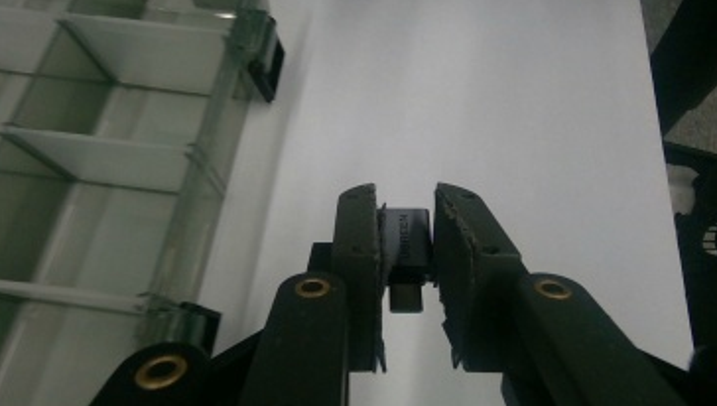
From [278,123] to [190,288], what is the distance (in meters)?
0.08

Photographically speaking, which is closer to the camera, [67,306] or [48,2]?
[67,306]

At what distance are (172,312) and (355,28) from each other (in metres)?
0.15

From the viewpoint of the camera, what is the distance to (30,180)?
0.15 meters

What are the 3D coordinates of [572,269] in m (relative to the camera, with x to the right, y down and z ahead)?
(0.086, 0.027, 0.171)

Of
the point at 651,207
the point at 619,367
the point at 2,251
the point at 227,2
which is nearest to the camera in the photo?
the point at 619,367

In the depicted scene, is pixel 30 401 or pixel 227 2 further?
pixel 227 2

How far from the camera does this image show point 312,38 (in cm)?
20.8

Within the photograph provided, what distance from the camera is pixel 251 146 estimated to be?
0.19 m

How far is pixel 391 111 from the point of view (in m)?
0.19

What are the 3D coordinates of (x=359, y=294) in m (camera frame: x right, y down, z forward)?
(0.000, 0.016, 0.074)

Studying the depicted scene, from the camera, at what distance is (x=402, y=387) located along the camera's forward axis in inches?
6.11

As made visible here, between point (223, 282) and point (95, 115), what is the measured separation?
94 millimetres

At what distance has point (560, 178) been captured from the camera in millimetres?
184

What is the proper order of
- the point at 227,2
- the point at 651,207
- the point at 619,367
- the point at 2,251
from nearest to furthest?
the point at 619,367
the point at 2,251
the point at 651,207
the point at 227,2

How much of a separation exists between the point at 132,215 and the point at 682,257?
0.28 metres

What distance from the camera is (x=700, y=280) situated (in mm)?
221

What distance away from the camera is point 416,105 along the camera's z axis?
19.6 cm

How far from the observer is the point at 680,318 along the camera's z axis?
16.4cm

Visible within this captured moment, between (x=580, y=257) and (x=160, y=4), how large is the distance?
230 mm

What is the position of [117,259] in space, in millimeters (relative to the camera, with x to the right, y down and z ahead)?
(-94, 22, 168)

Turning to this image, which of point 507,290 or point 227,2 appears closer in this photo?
point 507,290

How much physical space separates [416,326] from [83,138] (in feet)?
0.43
